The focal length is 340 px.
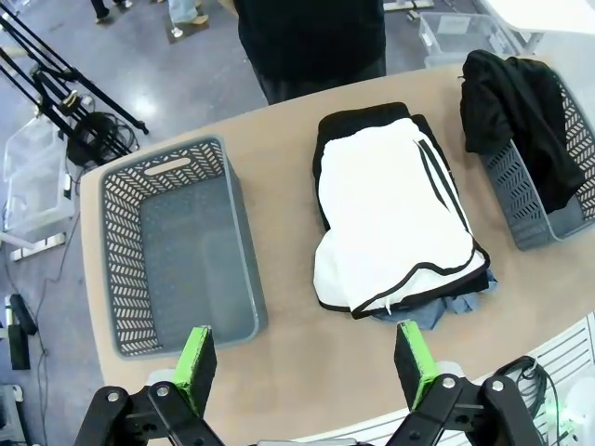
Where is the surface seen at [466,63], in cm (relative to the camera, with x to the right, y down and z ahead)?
(28.7, -27.2, 47.2)

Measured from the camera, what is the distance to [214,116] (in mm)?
1655

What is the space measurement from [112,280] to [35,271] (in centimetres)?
161.1

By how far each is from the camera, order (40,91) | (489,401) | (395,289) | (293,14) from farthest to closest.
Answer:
(40,91), (293,14), (395,289), (489,401)

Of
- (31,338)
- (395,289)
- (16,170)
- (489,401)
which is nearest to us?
(489,401)

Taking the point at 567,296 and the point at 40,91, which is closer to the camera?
the point at 567,296

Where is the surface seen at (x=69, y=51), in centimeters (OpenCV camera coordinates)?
(-182.6, -139.2, 200.1)

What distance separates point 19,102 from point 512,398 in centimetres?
323.8

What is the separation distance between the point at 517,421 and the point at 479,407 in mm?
15

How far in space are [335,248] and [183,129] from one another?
145.8cm

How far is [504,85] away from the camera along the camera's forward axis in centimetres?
43.8

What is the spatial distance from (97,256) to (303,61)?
61.7 centimetres

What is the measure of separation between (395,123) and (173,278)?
1.478 feet

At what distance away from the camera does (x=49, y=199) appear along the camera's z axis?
1621 mm

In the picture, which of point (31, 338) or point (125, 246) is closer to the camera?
point (125, 246)

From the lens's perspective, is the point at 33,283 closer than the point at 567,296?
No

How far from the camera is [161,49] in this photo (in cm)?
185.1

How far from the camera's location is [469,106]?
475 mm

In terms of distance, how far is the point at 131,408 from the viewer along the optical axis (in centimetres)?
8.5

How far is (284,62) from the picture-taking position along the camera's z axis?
2.367ft

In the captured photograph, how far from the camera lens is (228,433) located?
1.577 feet

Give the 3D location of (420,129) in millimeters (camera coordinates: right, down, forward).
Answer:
(209, -160, 525)

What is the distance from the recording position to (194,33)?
1.851m
